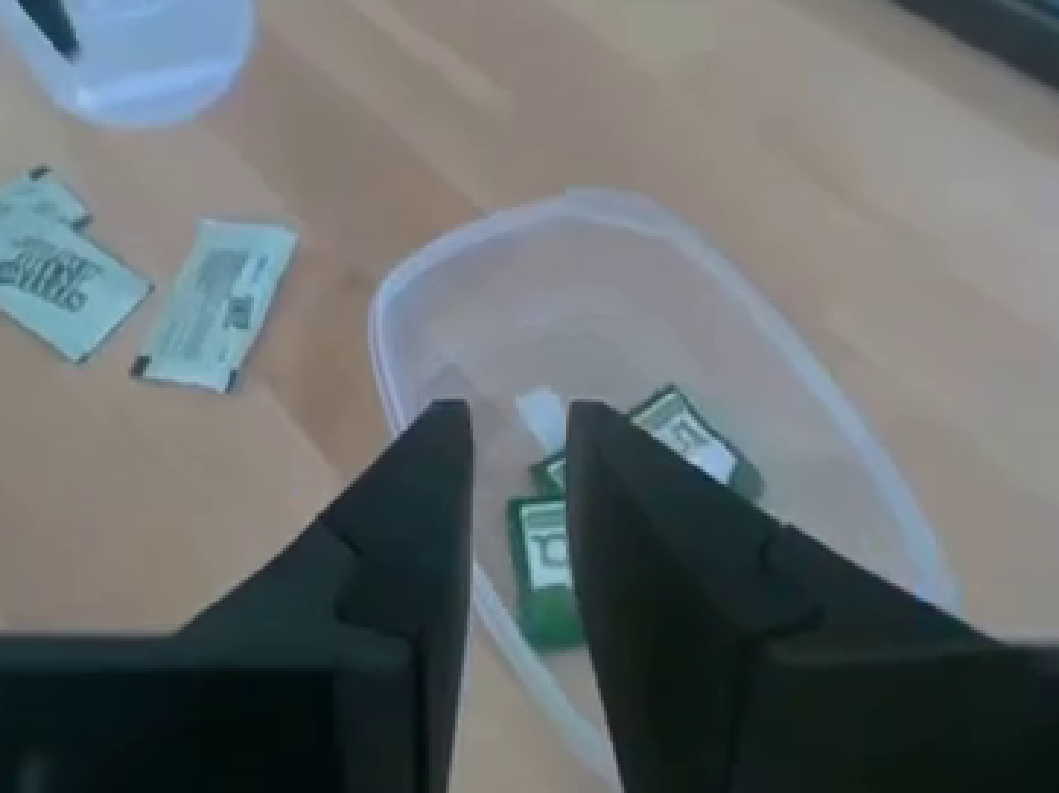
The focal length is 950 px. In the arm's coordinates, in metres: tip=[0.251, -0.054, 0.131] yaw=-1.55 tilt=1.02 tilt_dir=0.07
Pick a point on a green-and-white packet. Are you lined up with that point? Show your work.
Green-and-white packet: at (196, 351)
Going straight down, the gripper lands at: (513, 761)
Offset right in the image ≈ -0.094 m
Offset up in the image ≈ 0.120 m
Image right, in the arm's axes = (cos(yaw), sin(yaw)) = (cos(-1.55), sin(-1.55)) = (0.021, -1.000)
Image up, in the arm's axes = (-sin(yaw), cos(yaw)) = (1.000, 0.021)
Move = offset right × image right + offset up × image up = -0.094 × (0.021, -1.000) + 0.120 × (1.000, 0.021) = (0.118, 0.097) m
New position = tip + move = (0.251, -0.054) + (0.118, 0.097) = (0.369, 0.043) m
Length of the move = √(0.118² + 0.097²) = 0.153 m
Lined up (within 0.02 m)? 0.153 ≥ 0.02, so no
